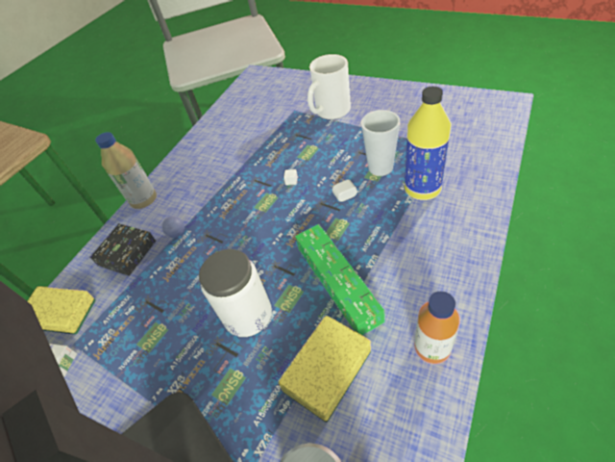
**Question:** Tell me which of the plug at 344,190 and the spot at 443,314 sits nearer to the lens.
**Answer:** The spot at 443,314.

**Question:** Going by depth from the camera, is the spot at 589,88 the nearer one relative to the bottle at 427,146?
**Answer:** No.

**Question:** How much farther into the scene does the cup at 381,142 lie than the jar at 235,292?
**Answer:** ~19.3 cm.

**Question:** need distance the bottle at 427,146 to the jar at 235,292
**Answer:** ~36.9 cm.

**Question:** Please compare the spot at 359,42 and the spot at 356,433 and say which is nearer to the camera.
**Answer:** The spot at 356,433.

**Question:** How distant is the cup at 381,142 from the plug at 344,190?
**Answer:** ~10.4 cm.

**Question:** Is the separation between the spot at 174,129 and the camera under 100 cm?
**Answer:** No.

**Question:** How much further from the camera does the spot at 313,220 appear to be than the spot at 421,139?
**Answer:** ~10.4 cm.

